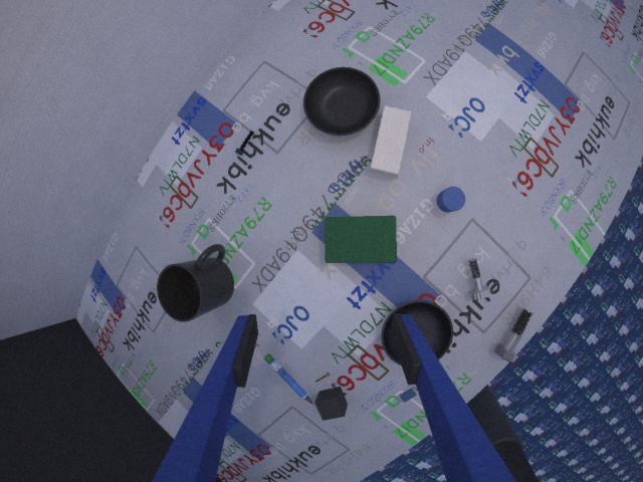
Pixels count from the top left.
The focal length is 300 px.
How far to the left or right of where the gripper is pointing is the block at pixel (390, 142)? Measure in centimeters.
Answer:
Best guess: 9.0 centimeters right.
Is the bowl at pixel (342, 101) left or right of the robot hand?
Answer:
The bowl at pixel (342, 101)? right.
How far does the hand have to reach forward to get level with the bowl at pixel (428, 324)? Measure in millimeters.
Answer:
241 millimeters along the approach axis.
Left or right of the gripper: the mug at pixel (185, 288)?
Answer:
From what I can see, left.
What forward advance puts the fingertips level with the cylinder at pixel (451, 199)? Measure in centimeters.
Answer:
25.3 centimeters in the pointing direction.
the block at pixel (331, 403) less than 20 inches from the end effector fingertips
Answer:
Yes
